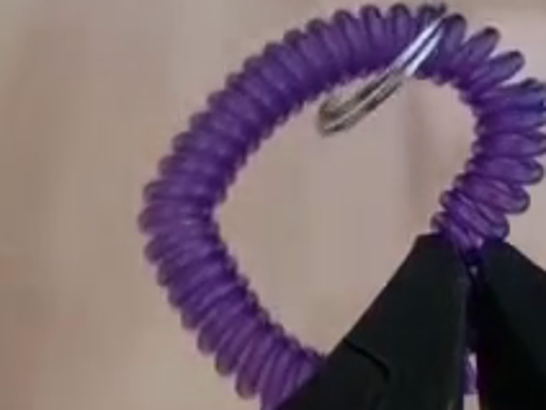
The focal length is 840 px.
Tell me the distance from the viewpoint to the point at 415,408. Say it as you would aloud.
six centimetres

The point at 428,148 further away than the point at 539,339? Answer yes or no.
yes

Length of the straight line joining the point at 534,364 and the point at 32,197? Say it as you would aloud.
fifteen centimetres

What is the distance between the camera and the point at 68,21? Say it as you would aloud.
twenty-three centimetres

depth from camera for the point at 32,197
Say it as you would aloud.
twenty centimetres

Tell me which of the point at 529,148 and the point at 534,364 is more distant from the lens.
the point at 529,148

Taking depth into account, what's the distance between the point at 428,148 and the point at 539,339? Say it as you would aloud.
twenty-three centimetres

